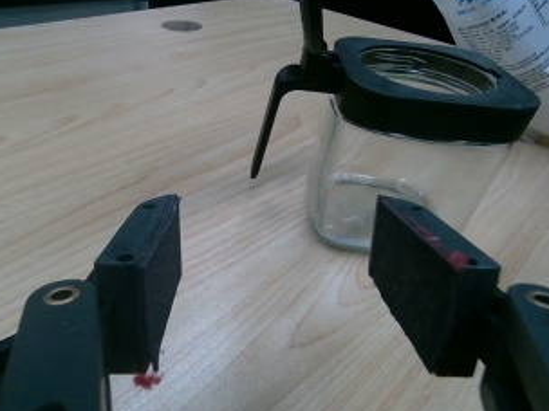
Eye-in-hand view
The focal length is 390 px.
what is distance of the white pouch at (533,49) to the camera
27.0 cm.
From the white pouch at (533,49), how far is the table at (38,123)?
33.4 cm.
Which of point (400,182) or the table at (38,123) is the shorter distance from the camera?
Point (400,182).
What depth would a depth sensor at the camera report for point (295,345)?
15.3 cm.
